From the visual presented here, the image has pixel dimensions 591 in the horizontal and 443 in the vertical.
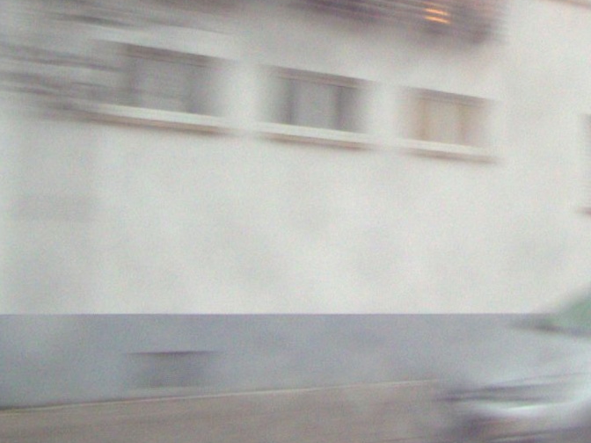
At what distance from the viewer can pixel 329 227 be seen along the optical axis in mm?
10086

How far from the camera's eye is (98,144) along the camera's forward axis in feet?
30.0

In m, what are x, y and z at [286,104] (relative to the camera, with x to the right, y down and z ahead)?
(-0.09, -1.56, 12.22)

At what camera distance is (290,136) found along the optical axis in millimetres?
9919

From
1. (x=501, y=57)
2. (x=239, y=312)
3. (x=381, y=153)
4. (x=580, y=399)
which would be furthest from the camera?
(x=501, y=57)

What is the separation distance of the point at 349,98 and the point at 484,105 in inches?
72.7

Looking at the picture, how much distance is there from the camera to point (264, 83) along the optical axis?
9.83 meters

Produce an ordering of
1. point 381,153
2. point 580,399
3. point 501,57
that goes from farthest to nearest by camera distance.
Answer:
1. point 501,57
2. point 381,153
3. point 580,399

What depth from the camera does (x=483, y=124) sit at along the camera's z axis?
434 inches

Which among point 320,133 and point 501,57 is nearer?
point 320,133

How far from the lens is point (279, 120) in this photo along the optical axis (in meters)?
12.2

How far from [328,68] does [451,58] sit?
172 centimetres

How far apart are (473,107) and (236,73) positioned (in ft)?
10.6

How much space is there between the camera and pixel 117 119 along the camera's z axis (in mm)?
9192

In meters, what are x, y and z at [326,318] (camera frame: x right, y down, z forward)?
(0.38, 1.07, 10.03)

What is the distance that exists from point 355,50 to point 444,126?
154 cm

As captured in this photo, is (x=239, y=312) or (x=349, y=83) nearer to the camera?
(x=239, y=312)

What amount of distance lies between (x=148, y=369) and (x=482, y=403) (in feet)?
14.6

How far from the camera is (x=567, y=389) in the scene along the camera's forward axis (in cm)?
559

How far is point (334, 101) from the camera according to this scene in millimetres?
10984

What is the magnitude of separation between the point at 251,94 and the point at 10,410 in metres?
3.94

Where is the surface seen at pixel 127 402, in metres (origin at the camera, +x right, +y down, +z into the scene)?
(-1.65, 1.76, 9.05)
